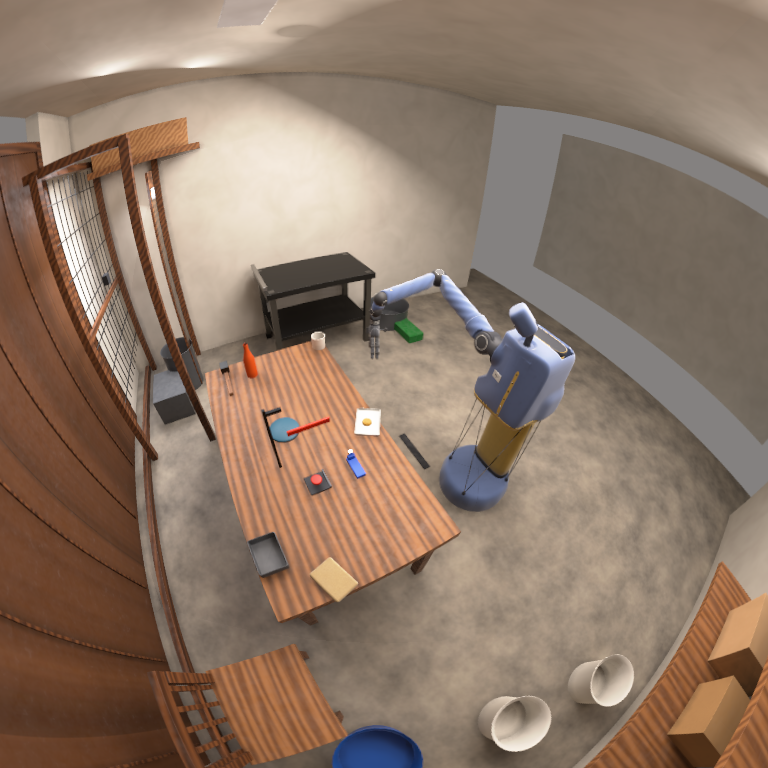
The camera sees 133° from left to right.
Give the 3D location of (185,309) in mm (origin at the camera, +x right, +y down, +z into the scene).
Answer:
(-2173, -816, 3097)

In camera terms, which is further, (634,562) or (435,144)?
(435,144)

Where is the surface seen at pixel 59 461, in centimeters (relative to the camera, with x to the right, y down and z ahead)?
(-182.9, 43.7, 117.5)

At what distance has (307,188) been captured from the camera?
119.58 inches

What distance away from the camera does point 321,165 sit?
9.623ft

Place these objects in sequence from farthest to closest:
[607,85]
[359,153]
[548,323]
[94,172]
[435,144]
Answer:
[548,323] → [435,144] → [359,153] → [94,172] → [607,85]

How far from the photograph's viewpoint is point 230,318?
3.54 m

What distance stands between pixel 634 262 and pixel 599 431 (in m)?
3.69

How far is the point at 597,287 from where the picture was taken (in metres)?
5.26

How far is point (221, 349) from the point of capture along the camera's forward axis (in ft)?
11.90

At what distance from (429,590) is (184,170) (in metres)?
4.05

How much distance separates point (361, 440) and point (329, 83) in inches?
134.76

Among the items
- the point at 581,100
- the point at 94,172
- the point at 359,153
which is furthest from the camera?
the point at 359,153

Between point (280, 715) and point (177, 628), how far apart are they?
40.14 inches

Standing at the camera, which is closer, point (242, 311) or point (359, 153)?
point (359, 153)

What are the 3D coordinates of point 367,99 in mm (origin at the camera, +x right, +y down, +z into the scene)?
(-177, -3055, 2610)

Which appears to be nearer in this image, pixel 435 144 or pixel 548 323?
pixel 435 144

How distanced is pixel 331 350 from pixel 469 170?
3128mm

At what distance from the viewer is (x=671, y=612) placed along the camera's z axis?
4.859 feet

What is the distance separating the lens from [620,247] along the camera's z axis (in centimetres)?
451.6

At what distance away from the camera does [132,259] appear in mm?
2481

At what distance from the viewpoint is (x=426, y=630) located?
5.445 ft

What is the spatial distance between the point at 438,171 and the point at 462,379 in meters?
2.71
